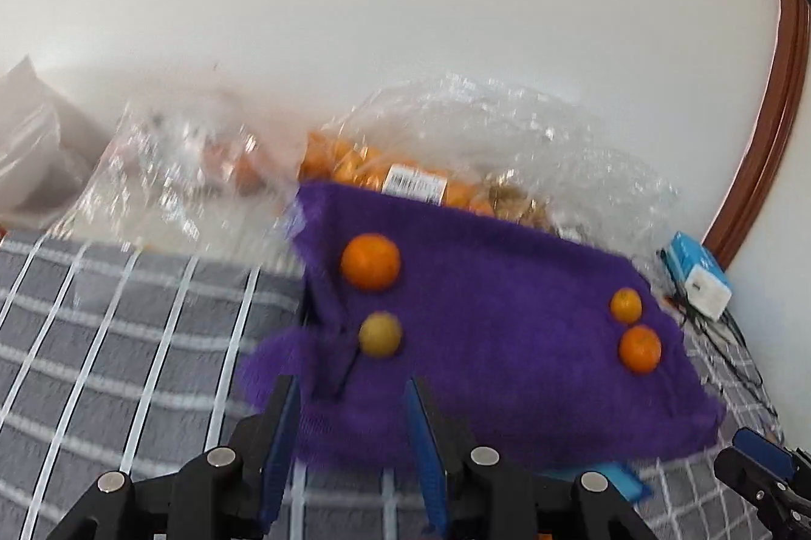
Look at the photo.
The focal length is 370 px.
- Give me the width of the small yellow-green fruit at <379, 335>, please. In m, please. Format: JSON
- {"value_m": 0.025}
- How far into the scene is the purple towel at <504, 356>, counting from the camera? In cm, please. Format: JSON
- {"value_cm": 23.3}
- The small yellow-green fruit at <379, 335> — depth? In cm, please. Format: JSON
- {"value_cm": 20.2}
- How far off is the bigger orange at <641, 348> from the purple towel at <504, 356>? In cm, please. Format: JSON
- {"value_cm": 13.1}
